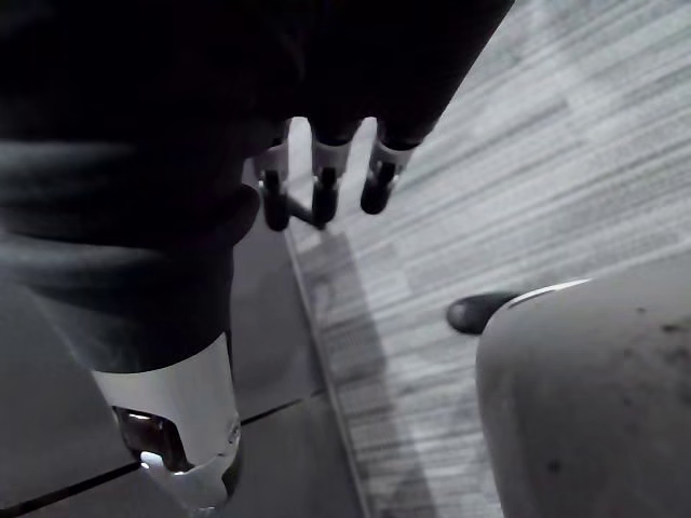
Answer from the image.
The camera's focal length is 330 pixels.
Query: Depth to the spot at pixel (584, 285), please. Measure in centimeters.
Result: 14.9
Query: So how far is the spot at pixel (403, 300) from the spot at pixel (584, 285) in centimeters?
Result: 48.2
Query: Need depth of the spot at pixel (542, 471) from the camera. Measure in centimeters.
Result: 12.1
